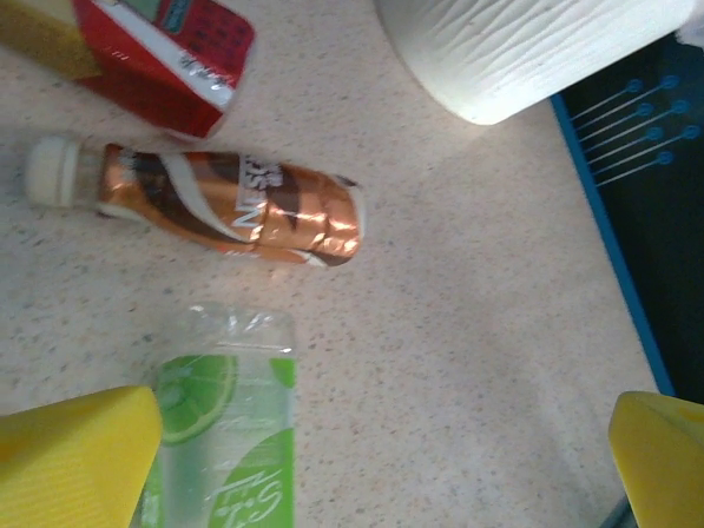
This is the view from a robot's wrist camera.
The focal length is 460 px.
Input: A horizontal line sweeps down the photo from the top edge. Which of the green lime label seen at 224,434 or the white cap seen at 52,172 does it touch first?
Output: The white cap.
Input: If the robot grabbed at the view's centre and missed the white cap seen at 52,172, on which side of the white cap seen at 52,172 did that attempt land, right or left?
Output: Right.
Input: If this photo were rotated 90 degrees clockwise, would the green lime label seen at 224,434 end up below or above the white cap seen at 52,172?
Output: Below.
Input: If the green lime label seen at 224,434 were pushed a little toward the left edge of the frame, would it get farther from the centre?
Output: Yes.
